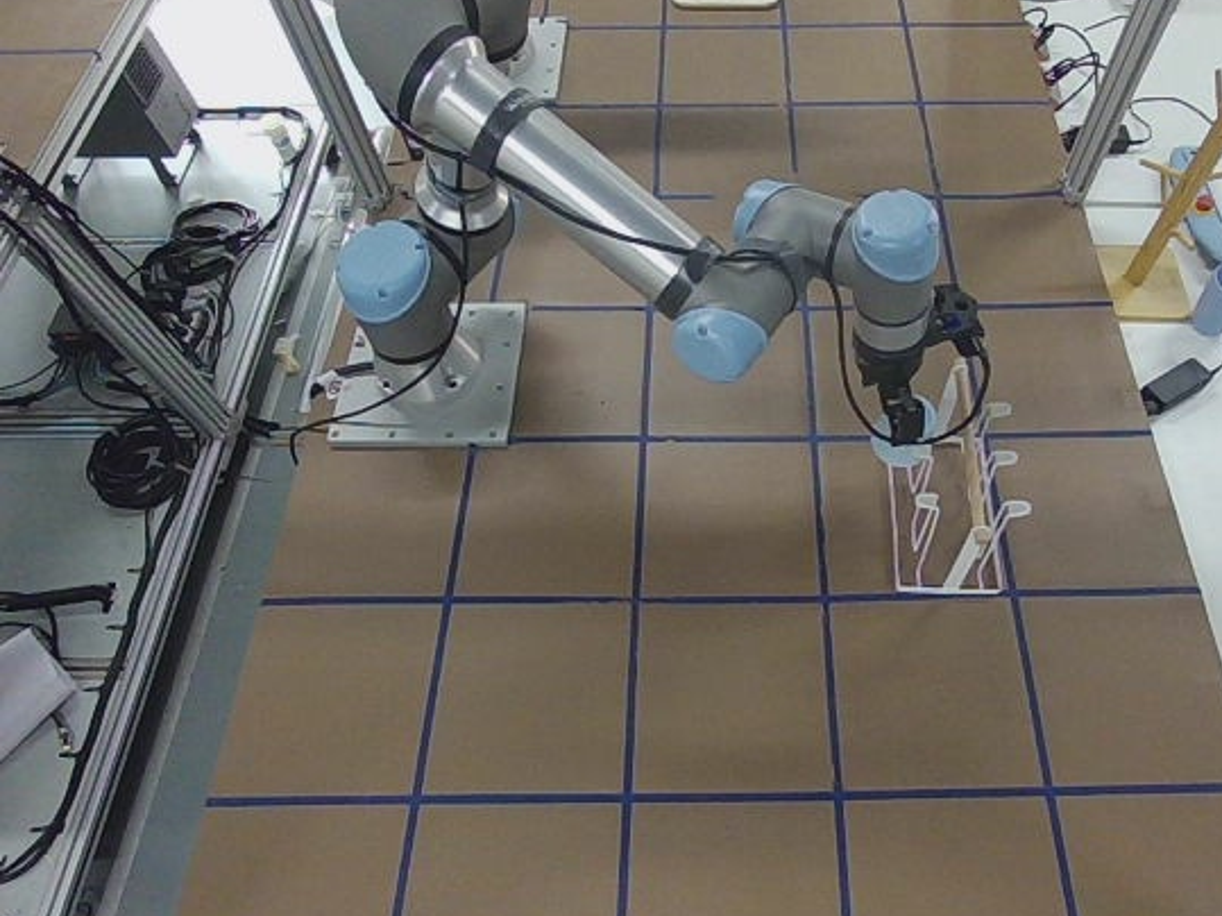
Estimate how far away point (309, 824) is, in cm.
93.1
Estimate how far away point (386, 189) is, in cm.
139.1
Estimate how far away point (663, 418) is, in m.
1.192
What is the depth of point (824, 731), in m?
0.978
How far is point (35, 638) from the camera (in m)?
1.668
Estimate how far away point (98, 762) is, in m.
1.591
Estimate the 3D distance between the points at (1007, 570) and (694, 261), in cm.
60.2
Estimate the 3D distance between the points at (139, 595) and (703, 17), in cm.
167.2
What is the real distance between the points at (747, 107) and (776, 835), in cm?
122.6
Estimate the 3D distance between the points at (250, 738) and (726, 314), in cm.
75.7
